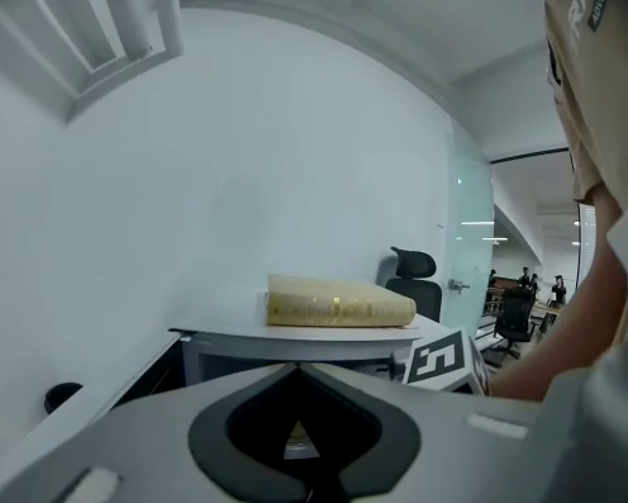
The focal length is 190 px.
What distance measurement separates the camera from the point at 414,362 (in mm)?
152

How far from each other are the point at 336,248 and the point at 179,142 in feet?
2.79

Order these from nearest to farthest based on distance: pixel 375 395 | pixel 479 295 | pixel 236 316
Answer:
pixel 375 395, pixel 236 316, pixel 479 295

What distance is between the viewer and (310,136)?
867mm

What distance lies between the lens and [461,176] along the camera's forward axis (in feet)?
4.45

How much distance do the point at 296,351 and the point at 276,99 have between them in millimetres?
1059

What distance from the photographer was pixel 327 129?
35.43 inches

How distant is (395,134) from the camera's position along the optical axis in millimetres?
1077

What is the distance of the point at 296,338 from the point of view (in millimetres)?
199

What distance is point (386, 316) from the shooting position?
25.3 cm

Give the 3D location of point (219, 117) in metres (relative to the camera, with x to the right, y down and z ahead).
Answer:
(-0.403, -0.606, 0.710)

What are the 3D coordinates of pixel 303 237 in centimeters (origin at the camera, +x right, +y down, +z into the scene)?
(-4.8, -6.3, 85.8)

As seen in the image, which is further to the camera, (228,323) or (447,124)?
(447,124)

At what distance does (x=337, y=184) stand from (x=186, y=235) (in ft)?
2.34

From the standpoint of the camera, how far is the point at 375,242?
1014 millimetres

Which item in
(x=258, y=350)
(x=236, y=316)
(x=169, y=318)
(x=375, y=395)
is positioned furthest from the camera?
(x=169, y=318)

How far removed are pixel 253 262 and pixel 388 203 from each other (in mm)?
789

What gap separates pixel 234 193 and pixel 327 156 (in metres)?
0.47

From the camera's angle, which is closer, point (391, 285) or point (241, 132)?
point (241, 132)

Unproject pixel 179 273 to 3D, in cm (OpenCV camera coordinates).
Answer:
(-53.9, 7.6, 66.0)

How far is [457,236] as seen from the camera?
1320mm

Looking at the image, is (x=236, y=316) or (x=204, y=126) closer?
(x=236, y=316)

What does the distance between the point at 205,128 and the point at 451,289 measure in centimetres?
179.9
